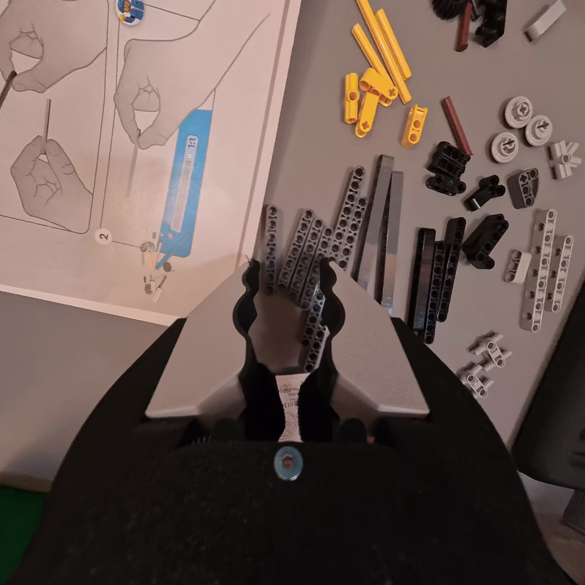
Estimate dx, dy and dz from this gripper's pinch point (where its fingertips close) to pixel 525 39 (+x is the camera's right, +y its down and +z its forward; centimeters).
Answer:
(15.0, -14.8, 0.5)

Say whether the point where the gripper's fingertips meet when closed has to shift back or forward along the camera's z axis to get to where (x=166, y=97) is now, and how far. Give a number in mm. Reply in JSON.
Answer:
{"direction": "back", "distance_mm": 20}

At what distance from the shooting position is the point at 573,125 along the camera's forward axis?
169 mm

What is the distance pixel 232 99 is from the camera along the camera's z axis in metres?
0.133

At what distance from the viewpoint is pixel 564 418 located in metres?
0.179

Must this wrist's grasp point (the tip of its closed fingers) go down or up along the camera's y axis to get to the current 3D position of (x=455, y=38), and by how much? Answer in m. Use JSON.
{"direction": "up", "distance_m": 0.143}

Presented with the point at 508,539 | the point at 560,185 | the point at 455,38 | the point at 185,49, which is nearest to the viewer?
the point at 508,539

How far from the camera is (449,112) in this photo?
0.155 metres

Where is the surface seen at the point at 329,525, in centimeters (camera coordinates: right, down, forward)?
(0.6, 4.0, 4.2)

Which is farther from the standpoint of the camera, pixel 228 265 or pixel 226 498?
pixel 228 265

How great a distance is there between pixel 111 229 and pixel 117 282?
3.1 cm

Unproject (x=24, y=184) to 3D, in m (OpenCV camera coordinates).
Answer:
(-0.148, -0.060, 0.136)

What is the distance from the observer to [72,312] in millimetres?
149

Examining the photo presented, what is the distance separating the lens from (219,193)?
144mm

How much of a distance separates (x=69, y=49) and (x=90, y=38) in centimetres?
1.2

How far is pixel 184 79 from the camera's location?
0.131m

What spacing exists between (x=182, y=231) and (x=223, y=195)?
3.3cm

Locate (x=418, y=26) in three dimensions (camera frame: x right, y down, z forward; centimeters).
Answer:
(7.7, -16.2, 14.9)

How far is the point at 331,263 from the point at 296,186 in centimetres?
6.0

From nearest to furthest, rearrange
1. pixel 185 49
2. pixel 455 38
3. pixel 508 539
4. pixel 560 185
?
pixel 508 539 < pixel 185 49 < pixel 455 38 < pixel 560 185

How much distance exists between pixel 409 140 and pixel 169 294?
0.577ft

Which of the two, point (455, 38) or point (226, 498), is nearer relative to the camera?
point (226, 498)

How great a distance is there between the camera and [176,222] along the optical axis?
0.146m

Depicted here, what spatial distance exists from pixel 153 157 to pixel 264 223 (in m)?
0.071

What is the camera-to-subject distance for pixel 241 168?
5.54 inches

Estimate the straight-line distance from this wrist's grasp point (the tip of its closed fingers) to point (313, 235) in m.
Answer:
0.026
